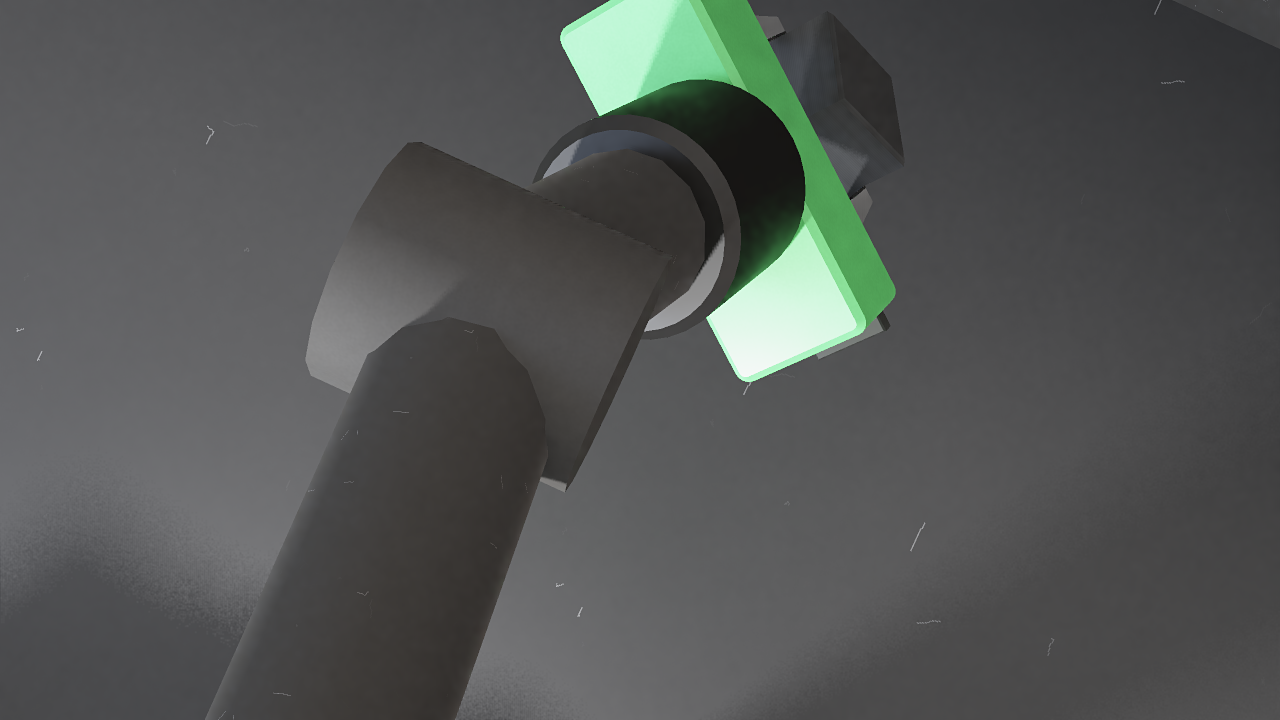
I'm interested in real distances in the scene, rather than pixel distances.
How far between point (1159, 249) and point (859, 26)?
0.170 m

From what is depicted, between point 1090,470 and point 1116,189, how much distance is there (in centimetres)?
12.8

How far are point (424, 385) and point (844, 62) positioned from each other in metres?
0.253

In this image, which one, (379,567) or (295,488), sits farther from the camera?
(295,488)

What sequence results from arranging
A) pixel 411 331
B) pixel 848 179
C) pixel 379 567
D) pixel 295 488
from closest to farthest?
pixel 379 567 → pixel 411 331 → pixel 848 179 → pixel 295 488

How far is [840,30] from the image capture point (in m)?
0.539

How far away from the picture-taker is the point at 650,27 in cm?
45.8

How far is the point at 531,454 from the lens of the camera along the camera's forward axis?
1.071 ft

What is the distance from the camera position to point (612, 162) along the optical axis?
397 mm

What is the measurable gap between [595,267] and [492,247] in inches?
0.78

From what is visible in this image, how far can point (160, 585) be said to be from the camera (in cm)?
78.6

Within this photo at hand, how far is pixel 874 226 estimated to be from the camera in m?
0.798

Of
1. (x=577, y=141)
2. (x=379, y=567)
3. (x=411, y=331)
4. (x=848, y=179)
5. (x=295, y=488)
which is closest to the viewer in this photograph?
(x=379, y=567)

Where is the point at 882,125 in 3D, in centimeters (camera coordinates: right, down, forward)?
(7.4, -7.2, 53.7)

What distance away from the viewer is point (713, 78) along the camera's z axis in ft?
1.493

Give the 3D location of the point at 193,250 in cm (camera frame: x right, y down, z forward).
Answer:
(-20.3, -5.0, 79.8)

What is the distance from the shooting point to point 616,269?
0.335m

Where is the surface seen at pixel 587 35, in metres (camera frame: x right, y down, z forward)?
(-0.014, -0.086, 0.465)

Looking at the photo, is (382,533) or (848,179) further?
(848,179)

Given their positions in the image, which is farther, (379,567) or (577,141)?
(577,141)

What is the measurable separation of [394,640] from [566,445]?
0.058m

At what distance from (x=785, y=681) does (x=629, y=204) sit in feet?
1.456

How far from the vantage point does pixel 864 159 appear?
54.0 cm
